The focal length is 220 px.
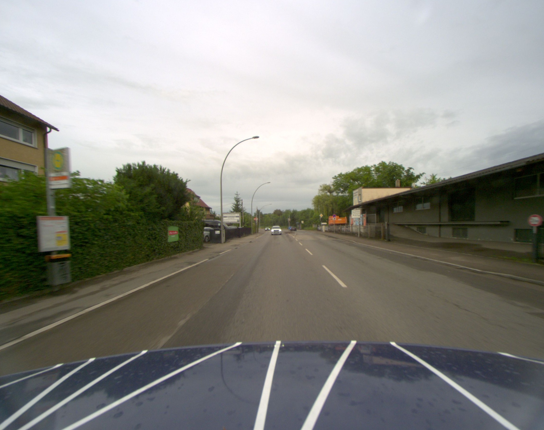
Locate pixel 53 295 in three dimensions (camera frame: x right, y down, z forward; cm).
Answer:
(-528, 197, 545)

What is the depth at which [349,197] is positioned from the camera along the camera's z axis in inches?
2074

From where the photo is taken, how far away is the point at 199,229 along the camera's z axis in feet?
50.6

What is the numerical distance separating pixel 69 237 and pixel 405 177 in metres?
49.9

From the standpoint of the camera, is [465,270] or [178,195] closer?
[465,270]

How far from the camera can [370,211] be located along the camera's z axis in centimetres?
3619

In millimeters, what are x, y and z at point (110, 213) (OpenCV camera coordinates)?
(-5293, -21, 7504)

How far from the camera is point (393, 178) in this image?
4317 cm

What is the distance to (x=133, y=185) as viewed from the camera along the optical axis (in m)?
10.7

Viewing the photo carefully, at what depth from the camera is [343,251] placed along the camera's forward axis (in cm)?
1436

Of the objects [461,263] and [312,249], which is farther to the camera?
[312,249]

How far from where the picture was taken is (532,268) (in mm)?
7530

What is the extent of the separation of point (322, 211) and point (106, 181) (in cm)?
4952

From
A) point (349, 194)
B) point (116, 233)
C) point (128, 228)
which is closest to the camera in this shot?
point (116, 233)

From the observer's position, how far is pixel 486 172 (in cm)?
1346

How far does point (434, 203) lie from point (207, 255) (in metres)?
20.8

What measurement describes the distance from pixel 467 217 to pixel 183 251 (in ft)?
68.6

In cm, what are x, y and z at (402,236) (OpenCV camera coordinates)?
(1321, 217, 2200)

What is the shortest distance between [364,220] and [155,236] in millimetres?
23715

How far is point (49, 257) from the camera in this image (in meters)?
5.42

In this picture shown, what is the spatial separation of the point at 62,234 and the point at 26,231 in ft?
1.94

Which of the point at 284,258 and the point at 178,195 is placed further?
the point at 178,195

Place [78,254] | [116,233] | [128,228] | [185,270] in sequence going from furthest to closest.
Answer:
[185,270] > [128,228] > [116,233] > [78,254]
